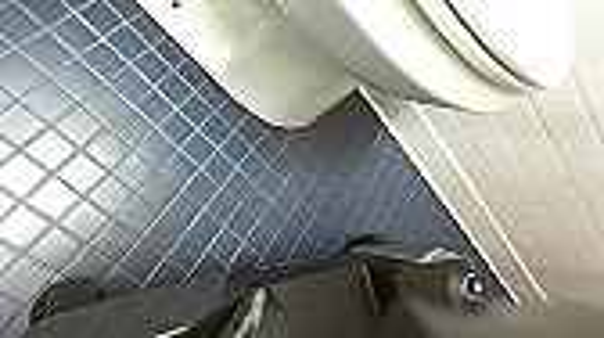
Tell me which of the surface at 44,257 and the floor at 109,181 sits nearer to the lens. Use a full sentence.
Comparing the surface at 44,257 with the floor at 109,181, the nearer to the camera is the surface at 44,257.
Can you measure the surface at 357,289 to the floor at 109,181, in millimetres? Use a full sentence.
The surface at 357,289 and the floor at 109,181 sit about 425mm from each other.
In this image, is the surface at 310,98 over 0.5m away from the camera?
yes
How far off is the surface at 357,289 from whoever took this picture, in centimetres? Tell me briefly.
The surface at 357,289 lies at roughly 47.3cm from the camera.
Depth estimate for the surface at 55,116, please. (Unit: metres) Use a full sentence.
The surface at 55,116 has a depth from the camera of 0.499m.
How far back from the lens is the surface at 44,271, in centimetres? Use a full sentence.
From where the picture was taken, the surface at 44,271 is about 45.0cm away.
